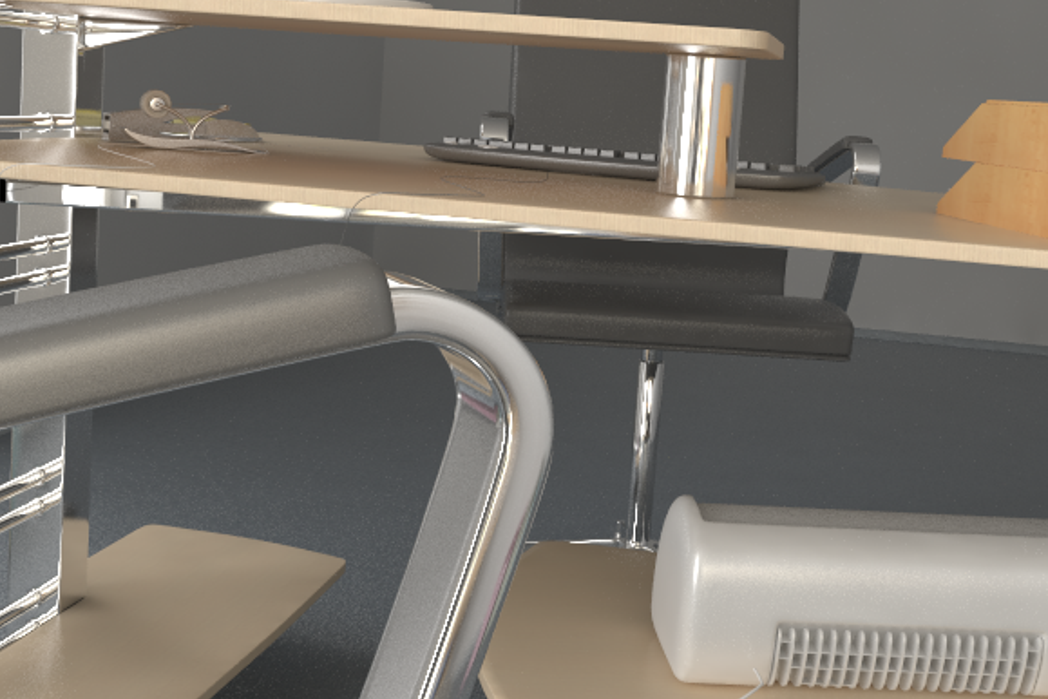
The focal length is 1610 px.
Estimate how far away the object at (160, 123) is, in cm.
189.9
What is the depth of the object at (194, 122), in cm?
181.1
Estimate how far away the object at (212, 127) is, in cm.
209.4
